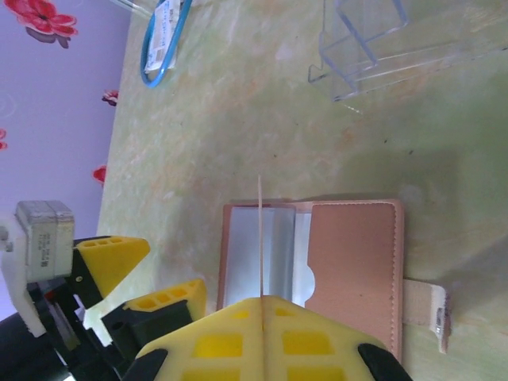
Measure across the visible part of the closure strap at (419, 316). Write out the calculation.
True size: about 2.1 cm
Opposite edges: (403, 316), (449, 316)
Size in the image = 449 - 403 = 46 px
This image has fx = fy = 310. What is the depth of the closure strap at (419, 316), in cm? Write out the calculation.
Depth = focal length * true size / size in the image = 310 * 2.1 / 46 = 14.2 cm
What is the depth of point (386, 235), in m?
0.17
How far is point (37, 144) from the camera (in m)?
0.60
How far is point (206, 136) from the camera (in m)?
0.34
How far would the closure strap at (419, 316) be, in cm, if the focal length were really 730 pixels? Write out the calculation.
Depth = focal length * true size / size in the image = 730 * 2.1 / 46 = 33.3 cm
